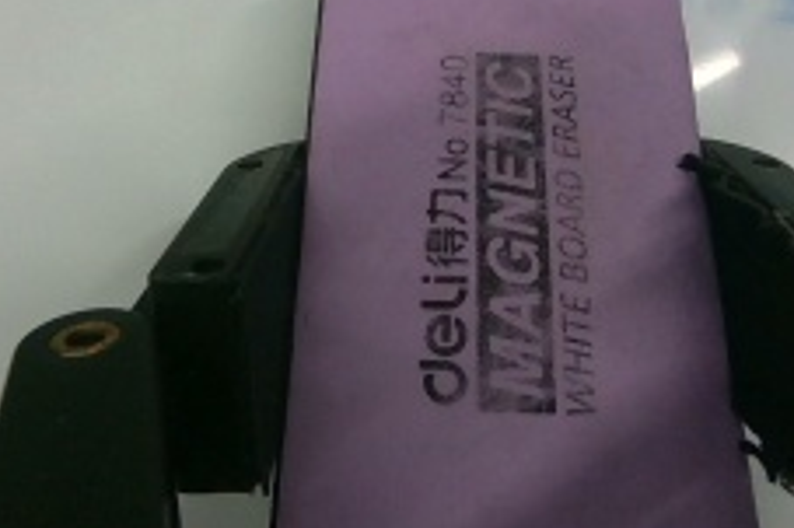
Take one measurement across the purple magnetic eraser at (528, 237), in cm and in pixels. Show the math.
True size ≈ 4.4 cm
Endpoints: (306, 237), (704, 237)
Size in pixels = 704 − 306 = 398 px
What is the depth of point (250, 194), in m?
0.080
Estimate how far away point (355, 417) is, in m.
0.075
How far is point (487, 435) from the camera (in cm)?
7.5
